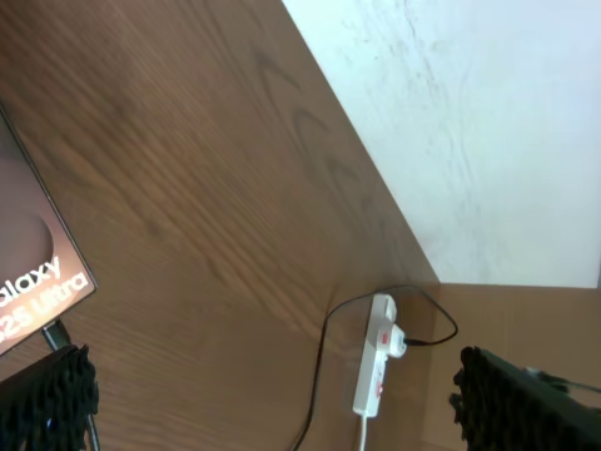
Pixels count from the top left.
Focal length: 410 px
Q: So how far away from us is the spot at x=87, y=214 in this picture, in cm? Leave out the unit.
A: 29.1
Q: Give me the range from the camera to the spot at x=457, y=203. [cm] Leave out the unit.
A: 81.9
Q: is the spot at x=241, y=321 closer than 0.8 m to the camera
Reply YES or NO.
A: YES
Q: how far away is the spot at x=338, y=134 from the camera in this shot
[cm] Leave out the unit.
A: 63.8
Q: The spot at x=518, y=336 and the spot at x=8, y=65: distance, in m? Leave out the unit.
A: 1.105
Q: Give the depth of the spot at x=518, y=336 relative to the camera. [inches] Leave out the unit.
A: 39.5
